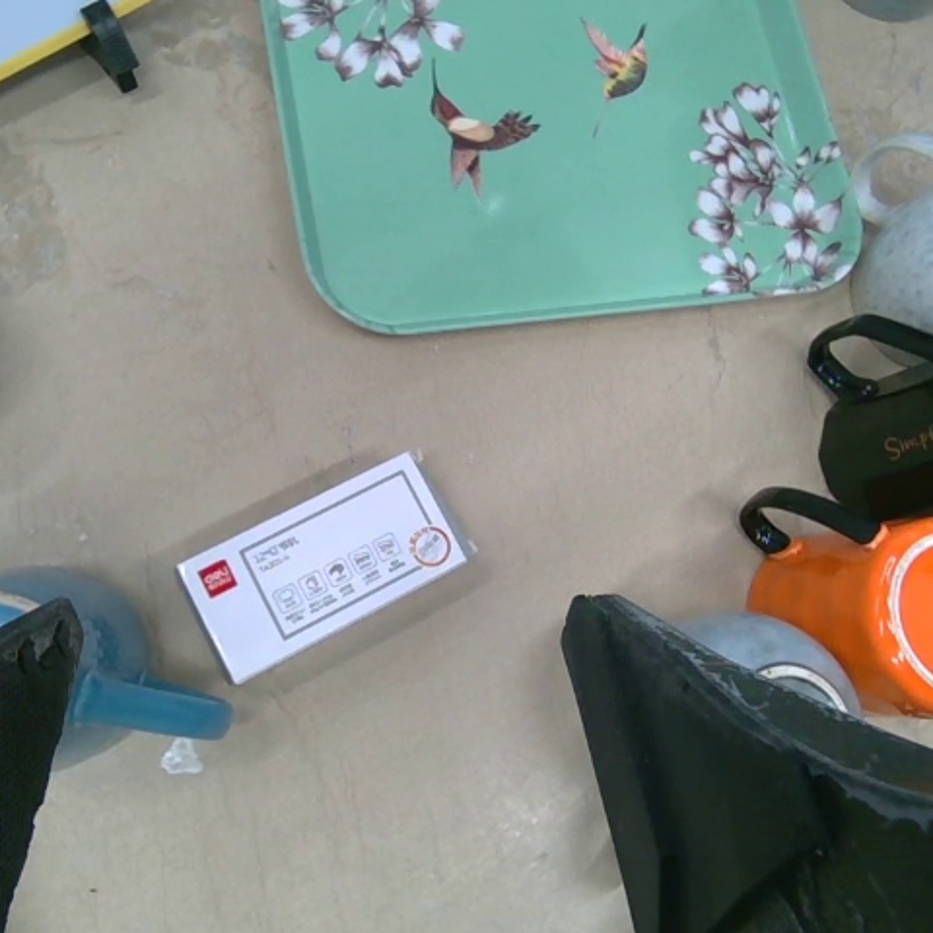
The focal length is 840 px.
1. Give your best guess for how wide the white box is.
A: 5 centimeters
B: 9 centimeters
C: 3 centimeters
A
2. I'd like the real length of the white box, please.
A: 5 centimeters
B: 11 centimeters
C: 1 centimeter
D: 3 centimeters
B
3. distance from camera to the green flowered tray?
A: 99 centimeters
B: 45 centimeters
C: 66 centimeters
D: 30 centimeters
B
